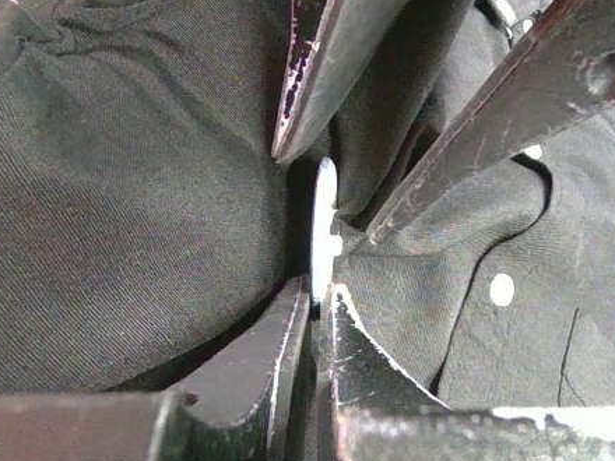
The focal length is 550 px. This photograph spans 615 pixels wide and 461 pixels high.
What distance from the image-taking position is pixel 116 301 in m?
0.12

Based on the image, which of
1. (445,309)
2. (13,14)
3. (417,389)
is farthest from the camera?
(445,309)

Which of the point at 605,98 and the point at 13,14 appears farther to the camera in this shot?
the point at 13,14

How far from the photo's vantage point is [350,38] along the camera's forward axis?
12.2 cm

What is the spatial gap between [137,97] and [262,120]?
0.03 meters

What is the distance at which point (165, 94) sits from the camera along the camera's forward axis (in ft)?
0.45

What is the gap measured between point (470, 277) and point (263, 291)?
9.2cm

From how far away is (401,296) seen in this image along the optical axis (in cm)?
17.9

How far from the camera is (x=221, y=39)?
0.14 m

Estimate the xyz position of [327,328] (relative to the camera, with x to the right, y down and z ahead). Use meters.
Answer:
(0.004, 0.021, 0.118)

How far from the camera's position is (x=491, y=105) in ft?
0.32

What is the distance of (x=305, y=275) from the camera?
15.2 centimetres

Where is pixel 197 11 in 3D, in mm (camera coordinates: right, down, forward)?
(-28, -55, 137)

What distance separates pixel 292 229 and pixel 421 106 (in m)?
0.06

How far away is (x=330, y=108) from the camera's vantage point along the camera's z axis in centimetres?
14.6

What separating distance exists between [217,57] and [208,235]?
4.7cm

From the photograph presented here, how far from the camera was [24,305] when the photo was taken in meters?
0.11

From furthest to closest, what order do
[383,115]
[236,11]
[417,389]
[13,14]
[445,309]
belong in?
[445,309]
[383,115]
[236,11]
[13,14]
[417,389]

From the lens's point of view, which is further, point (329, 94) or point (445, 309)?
point (445, 309)

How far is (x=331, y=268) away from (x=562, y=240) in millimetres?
112

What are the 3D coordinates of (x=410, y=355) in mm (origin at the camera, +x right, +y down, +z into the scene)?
(18, 21, 93)

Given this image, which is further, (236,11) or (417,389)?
(236,11)

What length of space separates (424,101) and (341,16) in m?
0.07
